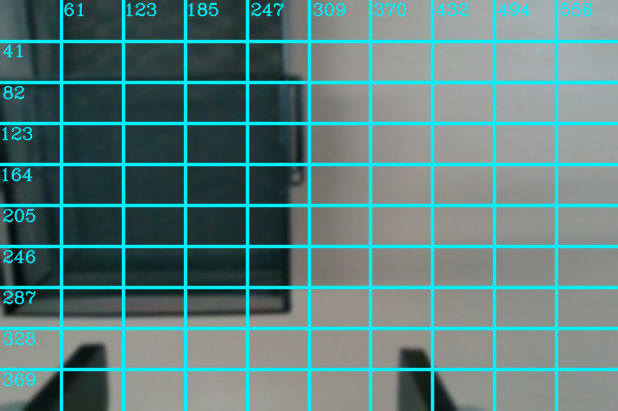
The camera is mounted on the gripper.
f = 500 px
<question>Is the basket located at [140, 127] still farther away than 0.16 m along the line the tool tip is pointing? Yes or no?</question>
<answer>yes</answer>
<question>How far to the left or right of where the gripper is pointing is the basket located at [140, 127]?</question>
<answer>left: 0.147 m</answer>
